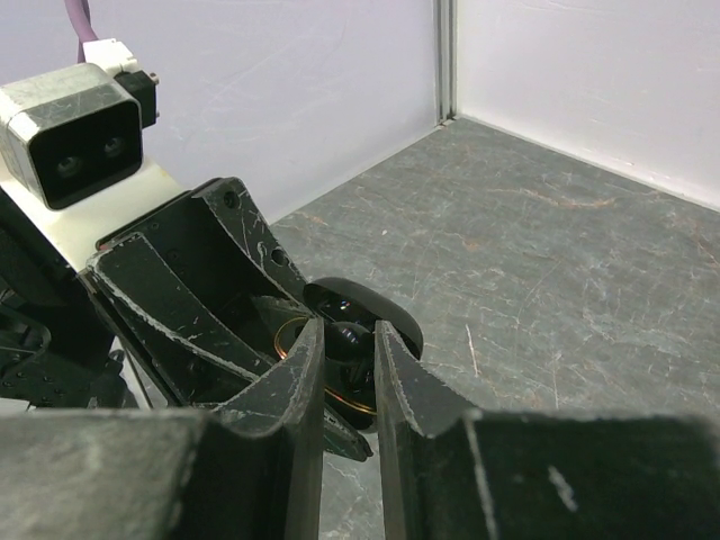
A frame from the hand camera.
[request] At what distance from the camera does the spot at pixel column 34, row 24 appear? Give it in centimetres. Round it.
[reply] Approximately 47 centimetres.
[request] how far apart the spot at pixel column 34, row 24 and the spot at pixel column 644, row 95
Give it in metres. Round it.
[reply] Best guess: 0.76 metres.
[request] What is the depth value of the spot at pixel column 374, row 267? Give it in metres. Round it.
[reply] That's 0.60 metres.
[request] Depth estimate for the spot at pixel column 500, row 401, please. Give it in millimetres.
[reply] Around 438 millimetres.
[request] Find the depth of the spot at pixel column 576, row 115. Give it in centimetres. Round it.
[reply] The camera is 70 centimetres from the spot at pixel column 576, row 115.
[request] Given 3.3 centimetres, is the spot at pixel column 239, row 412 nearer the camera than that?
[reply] no
